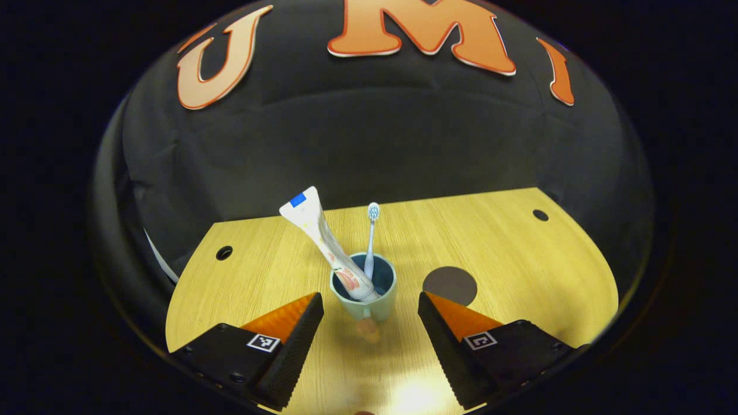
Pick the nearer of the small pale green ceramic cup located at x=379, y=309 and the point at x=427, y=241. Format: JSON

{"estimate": "small pale green ceramic cup located at x=379, y=309"}

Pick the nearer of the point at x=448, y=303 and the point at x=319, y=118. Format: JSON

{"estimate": "point at x=448, y=303"}

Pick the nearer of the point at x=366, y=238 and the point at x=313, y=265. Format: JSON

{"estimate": "point at x=313, y=265"}

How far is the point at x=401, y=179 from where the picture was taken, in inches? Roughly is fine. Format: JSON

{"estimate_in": 18}

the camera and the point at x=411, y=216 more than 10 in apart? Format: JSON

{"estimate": true}

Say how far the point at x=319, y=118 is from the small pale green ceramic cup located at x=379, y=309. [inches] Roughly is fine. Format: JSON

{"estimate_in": 15}

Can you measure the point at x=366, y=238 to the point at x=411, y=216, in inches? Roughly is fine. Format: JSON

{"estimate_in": 5}

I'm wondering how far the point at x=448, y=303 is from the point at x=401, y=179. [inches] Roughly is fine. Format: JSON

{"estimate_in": 15}

